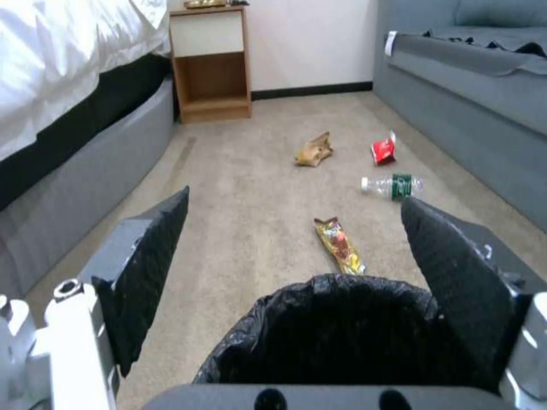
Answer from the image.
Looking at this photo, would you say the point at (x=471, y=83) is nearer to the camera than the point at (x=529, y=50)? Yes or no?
no
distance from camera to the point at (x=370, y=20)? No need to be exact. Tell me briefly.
Roughly 1.74 m.
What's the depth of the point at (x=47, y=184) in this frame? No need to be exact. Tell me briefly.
It's about 0.68 m away.
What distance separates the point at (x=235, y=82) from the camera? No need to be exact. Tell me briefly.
Roughly 1.75 m from the viewpoint.
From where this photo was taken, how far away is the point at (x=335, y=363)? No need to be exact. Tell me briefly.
Around 0.25 m.
